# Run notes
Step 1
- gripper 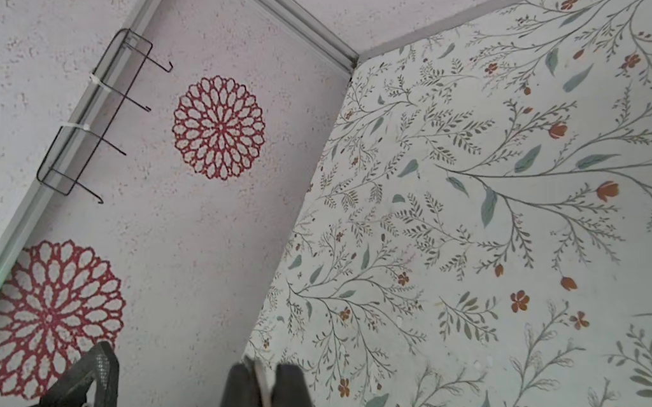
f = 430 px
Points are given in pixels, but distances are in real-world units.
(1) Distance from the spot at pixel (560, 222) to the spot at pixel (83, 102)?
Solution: 592 mm
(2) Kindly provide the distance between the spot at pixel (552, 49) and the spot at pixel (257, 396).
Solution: 480 mm
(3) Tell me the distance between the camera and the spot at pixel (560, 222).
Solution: 387 mm
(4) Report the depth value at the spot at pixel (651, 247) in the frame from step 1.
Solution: 331 mm
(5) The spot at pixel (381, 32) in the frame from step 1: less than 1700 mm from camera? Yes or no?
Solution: Yes
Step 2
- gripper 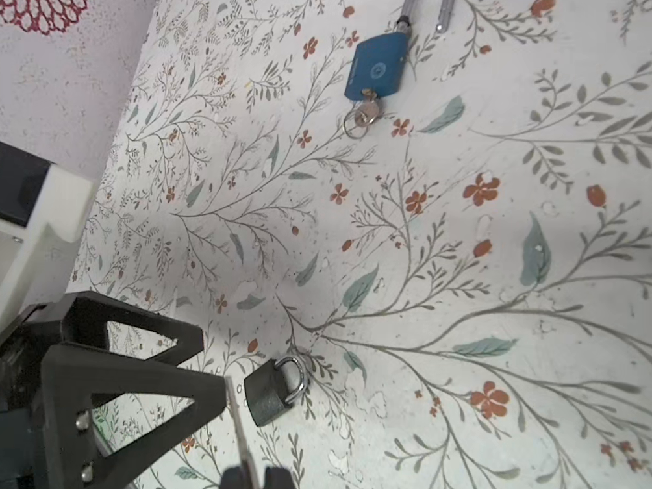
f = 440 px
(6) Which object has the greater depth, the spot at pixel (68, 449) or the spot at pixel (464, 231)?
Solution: The spot at pixel (464, 231)
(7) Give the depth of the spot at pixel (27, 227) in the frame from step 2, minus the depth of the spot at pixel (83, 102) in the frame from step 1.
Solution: -392 mm
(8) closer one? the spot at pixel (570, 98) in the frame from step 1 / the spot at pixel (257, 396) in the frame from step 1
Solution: The spot at pixel (257, 396) in the frame from step 1
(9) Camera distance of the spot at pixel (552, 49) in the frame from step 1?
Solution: 459 mm
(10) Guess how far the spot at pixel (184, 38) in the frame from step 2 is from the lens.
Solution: 536 mm
